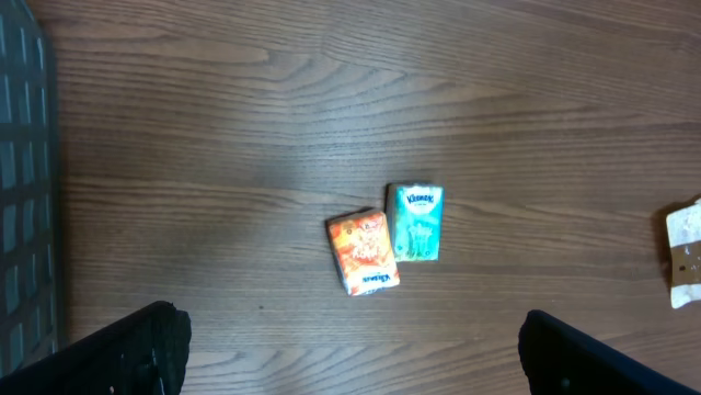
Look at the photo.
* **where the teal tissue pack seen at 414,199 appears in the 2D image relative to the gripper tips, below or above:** above
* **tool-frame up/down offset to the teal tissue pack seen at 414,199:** down 3.0 inches
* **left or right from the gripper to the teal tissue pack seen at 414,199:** right
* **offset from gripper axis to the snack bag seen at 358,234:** right 0.2 inches, down 3.9 inches
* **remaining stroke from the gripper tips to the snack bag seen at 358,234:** 8.2 inches
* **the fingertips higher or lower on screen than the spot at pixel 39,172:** lower
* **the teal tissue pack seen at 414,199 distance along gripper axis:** 9.1 inches
